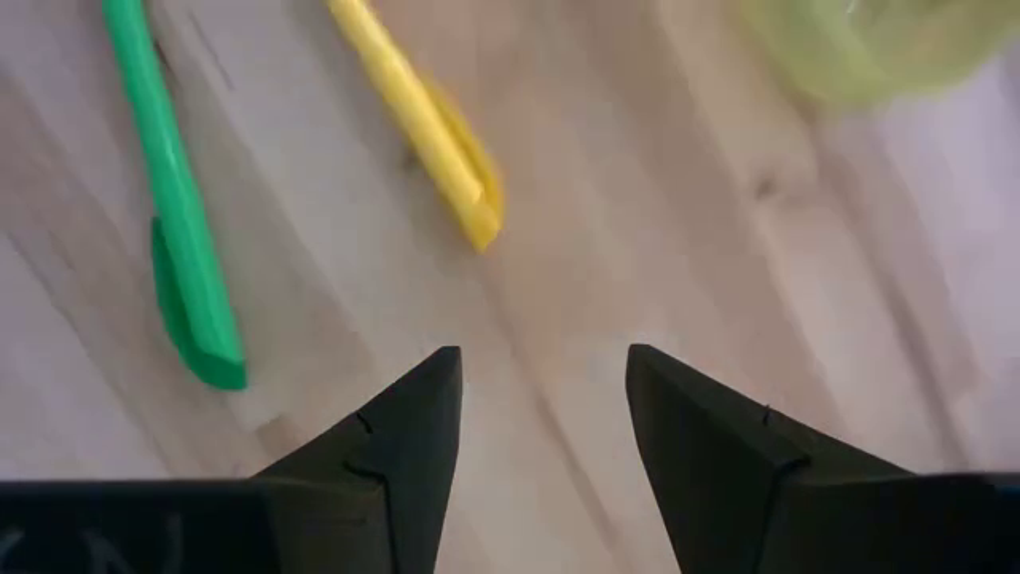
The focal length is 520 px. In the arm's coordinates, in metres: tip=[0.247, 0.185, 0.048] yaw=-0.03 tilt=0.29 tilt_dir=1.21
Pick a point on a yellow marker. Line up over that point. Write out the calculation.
Yellow marker: at (423, 118)
Spot straight below the gripper: (523, 328)
Error right in the image ~ -0.032 m
Error up in the image ~ 0.063 m
Image right, in the arm's axes = (cos(yaw), sin(yaw)) = (cos(-0.03), sin(-0.03)) = (1.000, -0.030)
Image up, in the arm's axes = (-sin(yaw), cos(yaw)) = (0.030, 1.000)
Move = error right * image right + error up * image up = -0.032 * (1.000, -0.030) + 0.063 * (0.030, 1.000) = (-0.030, 0.064) m
Target = tip + move = (0.247, 0.185) + (-0.030, 0.064) = (0.217, 0.249) m
Length of the move = sqrt((-0.030)**2 + 0.064**2) = 0.071 m
Lined up already (within 0.02 m)? 0.071 >= 0.02, so no
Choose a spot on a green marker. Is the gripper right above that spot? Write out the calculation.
Green marker: at (168, 225)
Spot straight below the gripper: (523, 328)
Error right in the image ~ -0.103 m
Error up in the image ~ 0.032 m
Image right, in the arm's axes = (cos(yaw), sin(yaw)) = (cos(-0.03), sin(-0.03)) = (1.000, -0.030)
Image up, in the arm's axes = (-sin(yaw), cos(yaw)) = (0.030, 1.000)
Move = error right * image right + error up * image up = -0.103 * (1.000, -0.030) + 0.032 * (0.030, 1.000) = (-0.102, 0.035) m
Target = tip + move = (0.247, 0.185) + (-0.102, 0.035) = (0.145, 0.220) m
Length of the move = sqrt((-0.102)**2 + 0.035**2) = 0.108 m
Lined up (within 0.02 m)? 0.108 >= 0.02, so no
